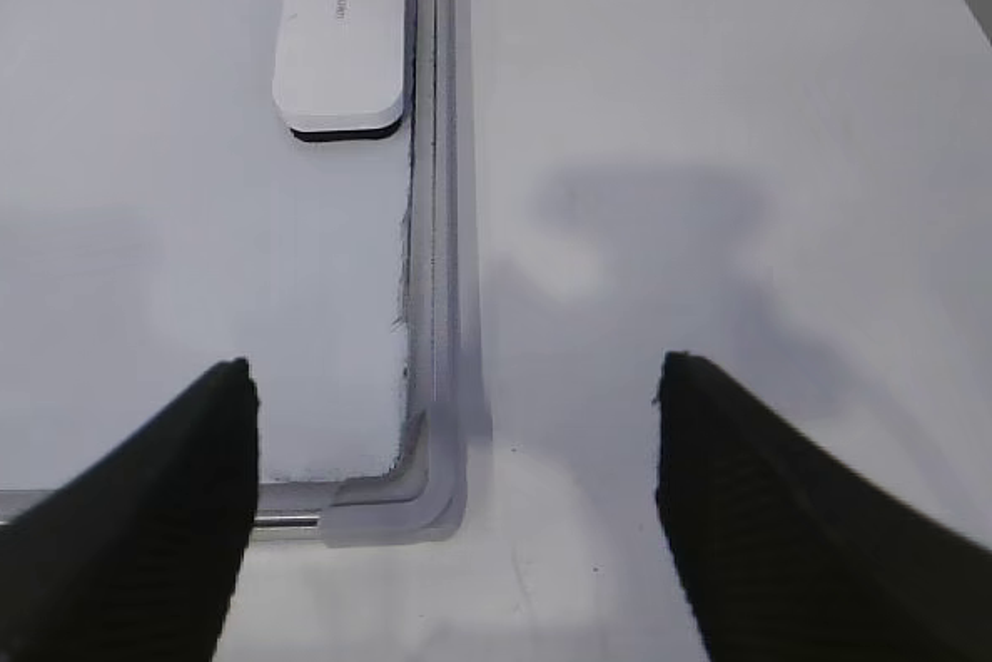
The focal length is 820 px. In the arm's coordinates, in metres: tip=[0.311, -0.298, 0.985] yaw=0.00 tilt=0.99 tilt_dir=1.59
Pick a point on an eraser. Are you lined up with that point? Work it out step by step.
Eraser: at (344, 37)
Where the gripper would land, going straight down: (459, 612)
Error right in the image ≈ -0.052 m
Error up in the image ≈ 0.256 m
Image right, in the arm's axes = (cos(yaw), sin(yaw)) = (cos(0.00), sin(0.00)) = (1.000, 0.000)
Image up, in the arm's axes = (-sin(yaw), cos(yaw)) = (0.000, 1.000)
Move = error right × image right + error up × image up = -0.052 × (1.000, 0.000) + 0.256 × (0.000, 1.000) = (-0.052, 0.256) m
New position = tip + move = (0.311, -0.298) + (-0.052, 0.256) = (0.259, -0.042) m
Distance to move = √((-0.052)² + 0.256²) = 0.261 m
Lined up (within 0.02 m)? 0.261 ≥ 0.02, so no
